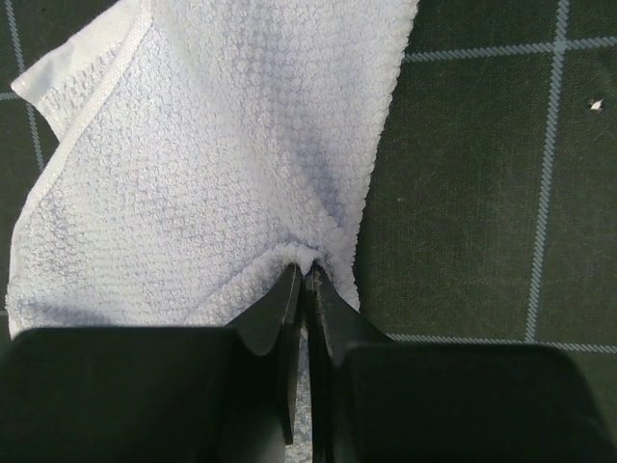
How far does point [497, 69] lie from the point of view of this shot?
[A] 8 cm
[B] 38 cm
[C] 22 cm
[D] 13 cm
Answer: [D] 13 cm
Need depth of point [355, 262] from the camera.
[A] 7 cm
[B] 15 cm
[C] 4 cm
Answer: [B] 15 cm
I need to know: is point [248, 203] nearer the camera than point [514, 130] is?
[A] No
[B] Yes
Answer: [A] No
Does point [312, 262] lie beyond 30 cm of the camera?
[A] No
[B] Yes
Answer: [A] No
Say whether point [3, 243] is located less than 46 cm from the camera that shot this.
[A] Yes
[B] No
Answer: [A] Yes
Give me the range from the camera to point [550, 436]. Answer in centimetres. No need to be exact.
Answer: 3 cm
